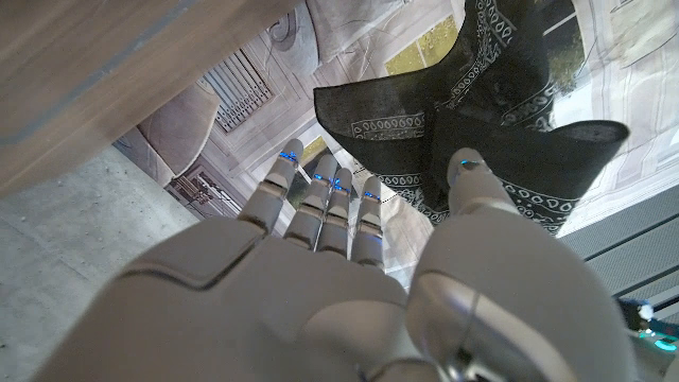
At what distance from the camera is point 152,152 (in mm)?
513

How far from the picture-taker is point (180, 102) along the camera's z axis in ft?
1.59

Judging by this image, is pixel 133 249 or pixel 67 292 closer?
pixel 67 292

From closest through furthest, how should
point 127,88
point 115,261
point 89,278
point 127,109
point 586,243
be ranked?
point 127,88
point 127,109
point 89,278
point 115,261
point 586,243

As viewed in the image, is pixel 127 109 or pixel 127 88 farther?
pixel 127 109

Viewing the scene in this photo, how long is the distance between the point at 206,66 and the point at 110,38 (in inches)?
9.79

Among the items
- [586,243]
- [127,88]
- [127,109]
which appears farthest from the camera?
[586,243]

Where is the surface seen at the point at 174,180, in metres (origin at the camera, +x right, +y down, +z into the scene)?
(-0.393, -0.040, 0.547)

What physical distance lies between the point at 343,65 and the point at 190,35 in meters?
0.30

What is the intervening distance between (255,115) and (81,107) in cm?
29.1

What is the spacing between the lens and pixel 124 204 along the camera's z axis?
551 mm

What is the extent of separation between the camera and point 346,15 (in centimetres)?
45.9

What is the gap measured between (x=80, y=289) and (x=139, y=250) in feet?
0.43

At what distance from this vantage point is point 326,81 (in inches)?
20.15

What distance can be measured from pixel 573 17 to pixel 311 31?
1.656 feet

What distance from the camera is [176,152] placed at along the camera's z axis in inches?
20.52

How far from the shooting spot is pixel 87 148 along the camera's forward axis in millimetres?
410

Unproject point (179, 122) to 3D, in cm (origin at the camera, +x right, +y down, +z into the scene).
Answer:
(-34.9, -15.1, 50.1)

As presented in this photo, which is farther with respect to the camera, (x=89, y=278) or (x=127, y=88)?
(x=89, y=278)

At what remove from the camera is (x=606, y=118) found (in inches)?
20.84

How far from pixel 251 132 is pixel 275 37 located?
0.612 ft

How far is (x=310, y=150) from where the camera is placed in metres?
0.57

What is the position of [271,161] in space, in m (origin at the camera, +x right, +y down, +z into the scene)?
(-0.179, -0.085, 0.578)
